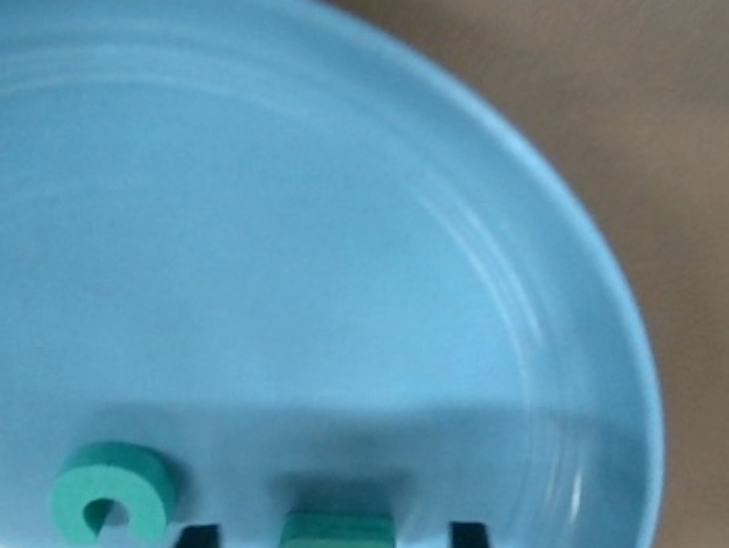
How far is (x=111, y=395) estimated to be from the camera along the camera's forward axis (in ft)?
0.542

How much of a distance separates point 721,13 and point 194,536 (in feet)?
0.440

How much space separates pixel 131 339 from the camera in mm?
160

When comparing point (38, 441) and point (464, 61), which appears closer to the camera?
point (464, 61)

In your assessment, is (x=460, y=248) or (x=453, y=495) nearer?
(x=460, y=248)

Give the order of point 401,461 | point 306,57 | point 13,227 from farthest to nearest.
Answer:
point 401,461, point 13,227, point 306,57

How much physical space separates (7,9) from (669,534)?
0.560 ft

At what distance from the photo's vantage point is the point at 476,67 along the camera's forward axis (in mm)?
140

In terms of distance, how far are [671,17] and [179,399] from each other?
118 millimetres

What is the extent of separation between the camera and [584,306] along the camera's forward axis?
14.0cm

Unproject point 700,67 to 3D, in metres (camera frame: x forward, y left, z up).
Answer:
(0.140, -0.060, 0.037)

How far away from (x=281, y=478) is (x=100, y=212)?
6.8 centimetres

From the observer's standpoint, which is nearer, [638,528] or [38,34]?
[38,34]

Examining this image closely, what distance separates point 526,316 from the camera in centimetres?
15.1

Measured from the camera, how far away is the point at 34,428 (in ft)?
0.552

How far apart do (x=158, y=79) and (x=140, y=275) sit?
0.038 meters

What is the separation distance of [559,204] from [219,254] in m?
0.064

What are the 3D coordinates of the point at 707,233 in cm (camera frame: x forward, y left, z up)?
(15.3, -6.6, 0.8)

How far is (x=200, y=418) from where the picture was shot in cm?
16.7

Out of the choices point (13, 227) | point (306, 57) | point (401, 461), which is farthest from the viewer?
point (401, 461)

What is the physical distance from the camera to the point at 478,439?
16.7 cm

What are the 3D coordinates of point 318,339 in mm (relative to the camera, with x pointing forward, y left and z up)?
(159, 9, -13)

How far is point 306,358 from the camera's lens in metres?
0.161
